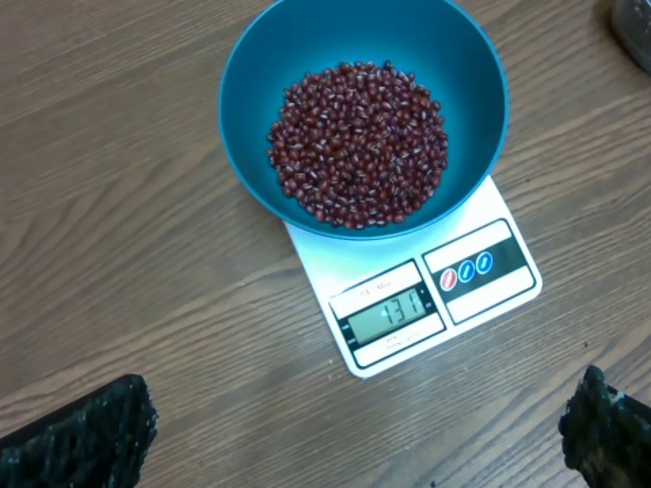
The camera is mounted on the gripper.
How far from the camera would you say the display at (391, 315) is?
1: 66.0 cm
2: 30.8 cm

2

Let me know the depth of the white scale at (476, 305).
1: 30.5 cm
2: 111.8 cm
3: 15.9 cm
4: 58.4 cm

1

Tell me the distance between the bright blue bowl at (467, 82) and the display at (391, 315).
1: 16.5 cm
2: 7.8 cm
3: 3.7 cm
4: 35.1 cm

1

